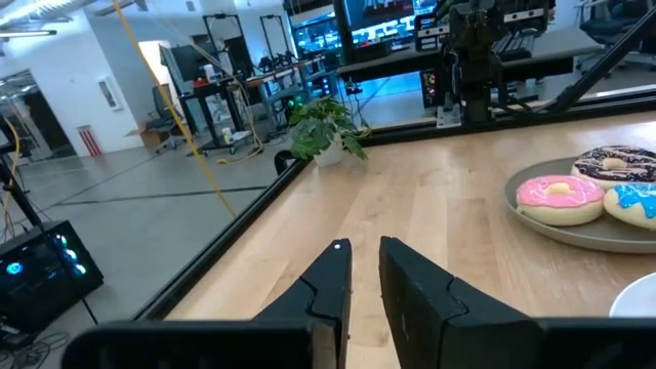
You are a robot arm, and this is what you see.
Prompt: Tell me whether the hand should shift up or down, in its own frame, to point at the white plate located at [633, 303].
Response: In the tool frame, pointing straight at the white plate located at [633, 303] requires the gripper to move down.

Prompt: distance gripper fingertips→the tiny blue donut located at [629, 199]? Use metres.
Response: I'd put it at 0.33 metres.

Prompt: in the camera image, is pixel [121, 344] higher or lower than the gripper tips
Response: In the camera image, pixel [121, 344] appears lower than the gripper tips.

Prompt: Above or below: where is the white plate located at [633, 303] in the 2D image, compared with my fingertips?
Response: The white plate located at [633, 303] appears below the fingertips in the 2D image.

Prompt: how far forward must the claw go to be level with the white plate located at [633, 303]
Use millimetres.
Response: 97 millimetres more.

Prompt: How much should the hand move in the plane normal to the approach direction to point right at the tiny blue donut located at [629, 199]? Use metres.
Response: It's 0.27 metres right and 0.06 metres down in the gripper's frame.

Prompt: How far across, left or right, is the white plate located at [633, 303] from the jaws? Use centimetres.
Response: 21 centimetres right or so.

